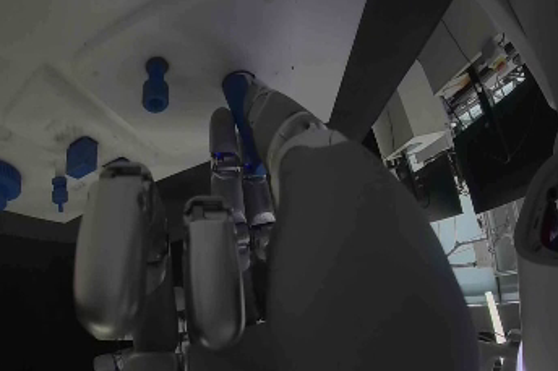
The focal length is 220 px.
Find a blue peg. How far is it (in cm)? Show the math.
Pixel: (158, 83)
Opposite edges: (154, 57), (154, 112)
Apparent span = 112 - 57 = 55 px
True span: about 2.3 cm
Distance from the camera = focal length * true span / apparent span = 220 * 2.3 / 55 = 9.2 cm
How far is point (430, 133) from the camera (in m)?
1.364
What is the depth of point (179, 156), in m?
0.188
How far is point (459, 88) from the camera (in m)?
0.868
